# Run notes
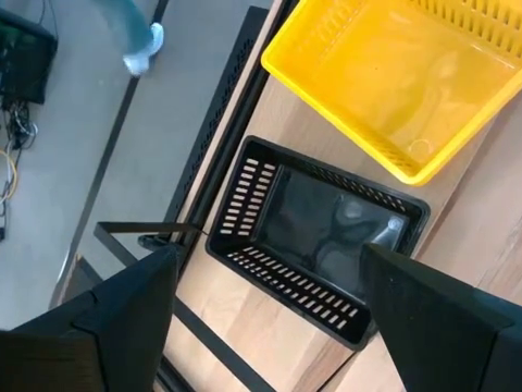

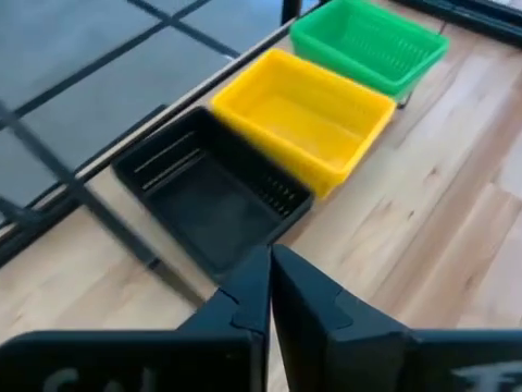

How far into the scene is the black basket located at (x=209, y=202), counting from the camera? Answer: 37 centimetres
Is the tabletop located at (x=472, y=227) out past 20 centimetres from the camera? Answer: yes
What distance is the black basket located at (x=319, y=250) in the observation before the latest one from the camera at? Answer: 32 centimetres
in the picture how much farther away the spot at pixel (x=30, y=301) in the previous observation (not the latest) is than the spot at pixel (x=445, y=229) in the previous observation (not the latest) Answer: 197 centimetres
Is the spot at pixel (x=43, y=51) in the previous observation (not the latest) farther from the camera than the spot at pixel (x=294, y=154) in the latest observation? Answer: yes
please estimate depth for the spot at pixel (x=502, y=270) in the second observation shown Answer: 39 centimetres
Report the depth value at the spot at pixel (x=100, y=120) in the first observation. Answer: 198 centimetres
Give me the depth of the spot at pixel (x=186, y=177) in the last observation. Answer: 38 centimetres
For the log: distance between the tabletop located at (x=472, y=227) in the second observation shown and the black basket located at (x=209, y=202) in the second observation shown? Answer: 30 centimetres
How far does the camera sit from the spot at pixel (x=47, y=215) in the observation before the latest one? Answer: 223 centimetres
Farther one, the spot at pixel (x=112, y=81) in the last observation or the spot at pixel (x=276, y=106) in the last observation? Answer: the spot at pixel (x=112, y=81) in the last observation
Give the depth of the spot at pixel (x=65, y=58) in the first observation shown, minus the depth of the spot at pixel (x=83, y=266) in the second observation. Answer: 185 centimetres
